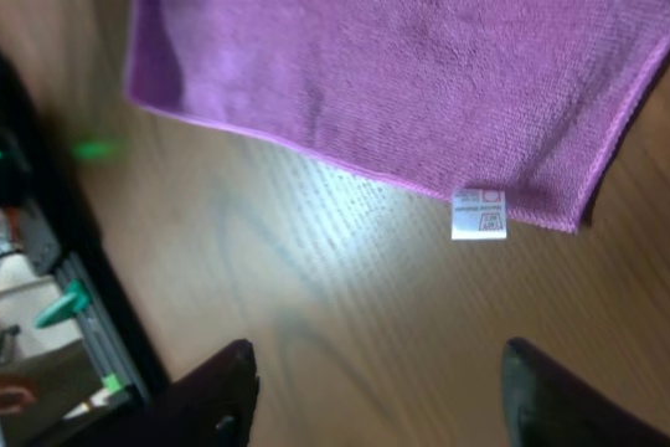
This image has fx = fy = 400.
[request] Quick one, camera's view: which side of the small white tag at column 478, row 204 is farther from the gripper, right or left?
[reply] right
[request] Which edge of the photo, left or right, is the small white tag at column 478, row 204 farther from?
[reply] left
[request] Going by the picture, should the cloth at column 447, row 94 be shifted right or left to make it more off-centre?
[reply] right
